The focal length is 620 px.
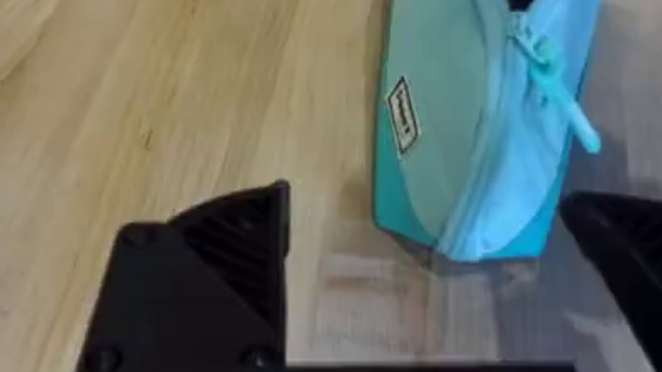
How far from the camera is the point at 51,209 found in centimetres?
28.6

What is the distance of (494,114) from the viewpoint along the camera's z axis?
22.5 cm

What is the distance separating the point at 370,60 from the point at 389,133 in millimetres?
63

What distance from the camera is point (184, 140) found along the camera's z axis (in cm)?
30.7

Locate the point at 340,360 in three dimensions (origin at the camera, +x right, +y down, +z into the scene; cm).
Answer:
(0.4, 7.2, 26.2)

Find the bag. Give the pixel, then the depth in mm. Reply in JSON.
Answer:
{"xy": [472, 90], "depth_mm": 231}

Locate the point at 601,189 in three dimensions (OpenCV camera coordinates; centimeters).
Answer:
(13.0, 0.1, 30.7)

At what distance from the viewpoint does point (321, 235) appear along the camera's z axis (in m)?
0.29

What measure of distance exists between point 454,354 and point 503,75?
11.8 centimetres

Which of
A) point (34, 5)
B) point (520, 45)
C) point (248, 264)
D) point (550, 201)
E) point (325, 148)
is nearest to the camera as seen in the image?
point (248, 264)

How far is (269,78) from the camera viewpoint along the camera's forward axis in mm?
328

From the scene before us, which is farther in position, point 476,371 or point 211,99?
point 211,99

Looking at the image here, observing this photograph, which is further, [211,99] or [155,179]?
[211,99]

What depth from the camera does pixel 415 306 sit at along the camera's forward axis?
0.902ft

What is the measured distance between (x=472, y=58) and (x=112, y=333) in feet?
0.56

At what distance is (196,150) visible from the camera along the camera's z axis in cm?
30.5

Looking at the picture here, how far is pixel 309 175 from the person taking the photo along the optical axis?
0.991ft

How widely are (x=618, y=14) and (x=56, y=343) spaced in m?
0.34
